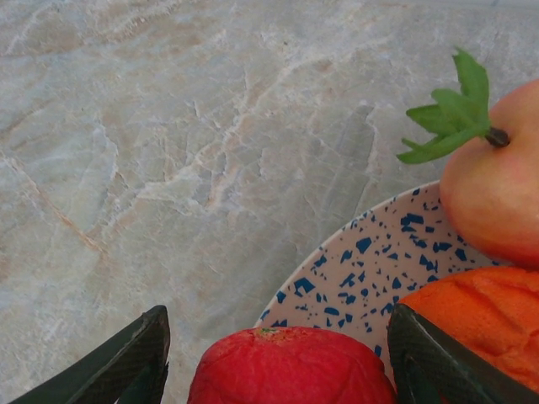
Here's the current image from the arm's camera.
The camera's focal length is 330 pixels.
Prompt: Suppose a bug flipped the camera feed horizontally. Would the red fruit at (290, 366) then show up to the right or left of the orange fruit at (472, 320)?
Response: right

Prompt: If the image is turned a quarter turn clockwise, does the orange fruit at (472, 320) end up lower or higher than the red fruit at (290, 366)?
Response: lower

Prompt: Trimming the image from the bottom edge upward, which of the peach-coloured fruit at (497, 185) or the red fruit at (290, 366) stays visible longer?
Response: the peach-coloured fruit

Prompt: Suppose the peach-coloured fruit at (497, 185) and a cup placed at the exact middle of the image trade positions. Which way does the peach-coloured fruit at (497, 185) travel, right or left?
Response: left

